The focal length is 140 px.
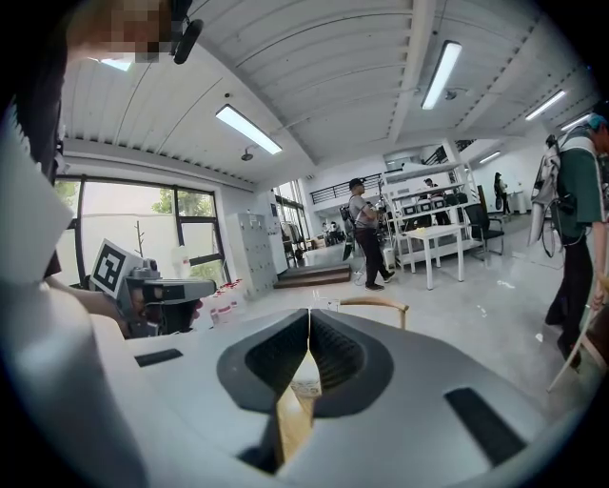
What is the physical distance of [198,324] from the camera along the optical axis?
5.354ft

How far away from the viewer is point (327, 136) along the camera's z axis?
253.1cm

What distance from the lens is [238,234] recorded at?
2.801 m

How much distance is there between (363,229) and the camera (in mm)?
1997

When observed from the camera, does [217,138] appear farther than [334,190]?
No

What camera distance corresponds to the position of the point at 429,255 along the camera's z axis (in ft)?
4.972

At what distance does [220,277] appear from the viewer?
9.663 feet

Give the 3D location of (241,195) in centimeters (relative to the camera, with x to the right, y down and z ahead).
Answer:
(-181.3, -118.5, 354.7)

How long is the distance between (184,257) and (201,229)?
1191 millimetres

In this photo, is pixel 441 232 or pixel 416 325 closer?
pixel 416 325

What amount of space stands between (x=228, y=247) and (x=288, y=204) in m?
2.748

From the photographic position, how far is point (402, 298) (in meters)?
1.625

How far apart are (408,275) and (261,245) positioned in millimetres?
3109

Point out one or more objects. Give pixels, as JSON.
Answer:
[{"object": "white container", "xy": [304, 385]}]

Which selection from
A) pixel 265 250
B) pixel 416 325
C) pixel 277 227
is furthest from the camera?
pixel 277 227

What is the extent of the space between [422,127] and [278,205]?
474.3 centimetres

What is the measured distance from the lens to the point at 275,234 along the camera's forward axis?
3898 mm

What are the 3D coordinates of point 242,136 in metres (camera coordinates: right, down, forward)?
(-1.125, -1.739, 1.987)
